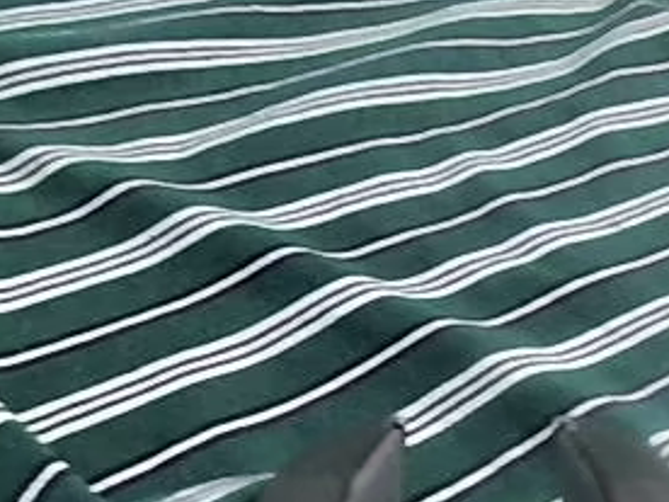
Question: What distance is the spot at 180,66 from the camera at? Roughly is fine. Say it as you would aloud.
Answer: ten inches

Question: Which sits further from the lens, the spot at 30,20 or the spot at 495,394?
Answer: the spot at 30,20

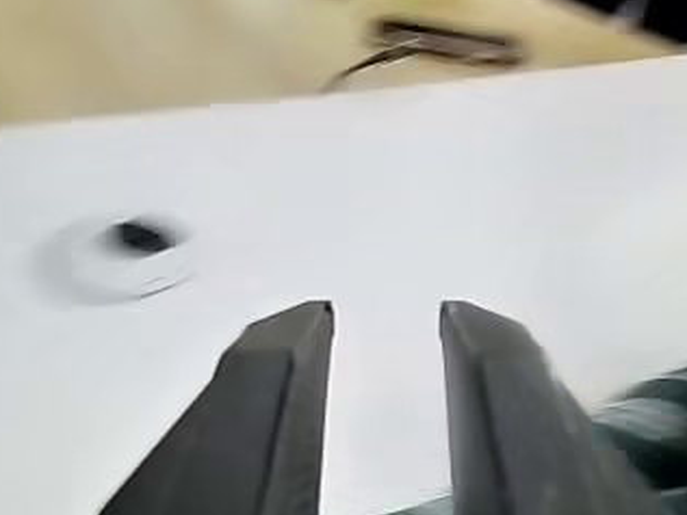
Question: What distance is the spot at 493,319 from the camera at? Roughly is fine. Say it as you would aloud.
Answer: three inches

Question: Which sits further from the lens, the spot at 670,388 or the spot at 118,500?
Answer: the spot at 670,388

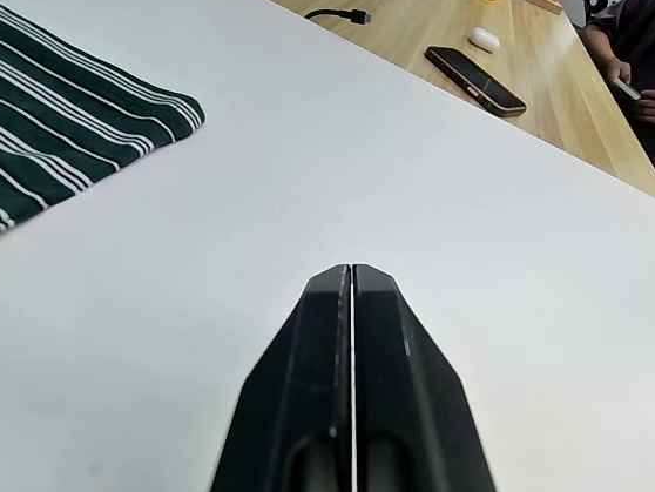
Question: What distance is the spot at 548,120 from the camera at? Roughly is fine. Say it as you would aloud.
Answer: twenty inches

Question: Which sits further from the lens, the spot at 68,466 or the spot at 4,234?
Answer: the spot at 4,234

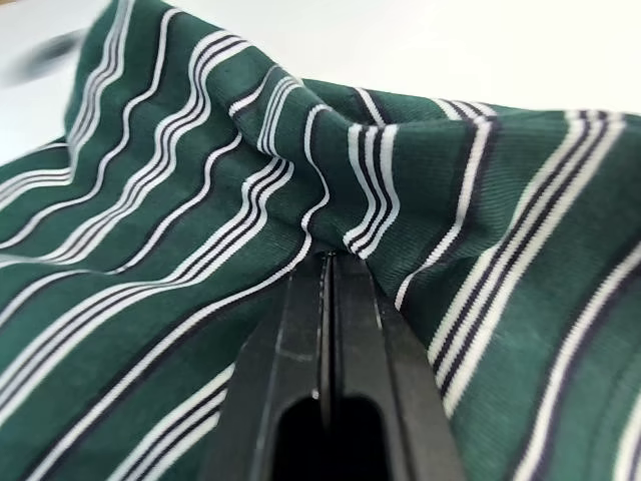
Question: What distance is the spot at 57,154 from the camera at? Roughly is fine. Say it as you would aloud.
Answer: five inches

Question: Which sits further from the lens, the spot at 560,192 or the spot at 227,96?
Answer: the spot at 227,96

